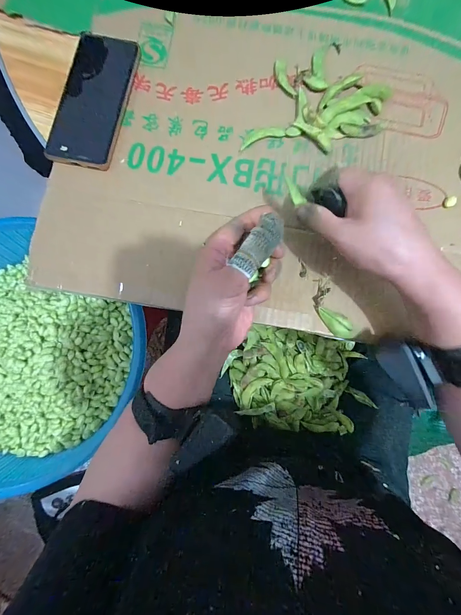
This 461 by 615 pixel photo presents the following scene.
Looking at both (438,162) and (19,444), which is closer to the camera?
(438,162)

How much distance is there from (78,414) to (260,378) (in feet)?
0.98

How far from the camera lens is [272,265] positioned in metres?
0.25

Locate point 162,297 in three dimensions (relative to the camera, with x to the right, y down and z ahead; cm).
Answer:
(-7.6, -1.1, 30.6)

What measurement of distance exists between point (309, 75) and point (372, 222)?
0.25 m

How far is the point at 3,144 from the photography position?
98.5cm

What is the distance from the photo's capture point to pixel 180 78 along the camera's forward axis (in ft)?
1.11

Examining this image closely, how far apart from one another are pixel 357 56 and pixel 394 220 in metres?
0.28

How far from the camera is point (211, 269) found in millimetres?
237

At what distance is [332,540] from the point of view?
0.689 ft

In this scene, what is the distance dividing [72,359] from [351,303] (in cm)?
39.5

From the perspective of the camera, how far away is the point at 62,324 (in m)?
0.42

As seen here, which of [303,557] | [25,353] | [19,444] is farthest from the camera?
[19,444]

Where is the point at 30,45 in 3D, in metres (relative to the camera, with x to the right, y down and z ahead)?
(-0.252, -0.329, 0.343)

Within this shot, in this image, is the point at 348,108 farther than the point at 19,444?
No

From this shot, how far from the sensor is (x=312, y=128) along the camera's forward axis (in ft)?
1.04

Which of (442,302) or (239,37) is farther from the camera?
(239,37)

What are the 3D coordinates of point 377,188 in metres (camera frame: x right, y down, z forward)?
(0.115, -0.092, 0.212)

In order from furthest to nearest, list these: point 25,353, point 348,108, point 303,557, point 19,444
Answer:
point 19,444
point 25,353
point 348,108
point 303,557

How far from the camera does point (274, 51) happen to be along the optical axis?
1.114 ft

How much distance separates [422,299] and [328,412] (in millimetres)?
340

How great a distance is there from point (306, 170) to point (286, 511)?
35.3cm

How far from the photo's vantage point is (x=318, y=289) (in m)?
0.30
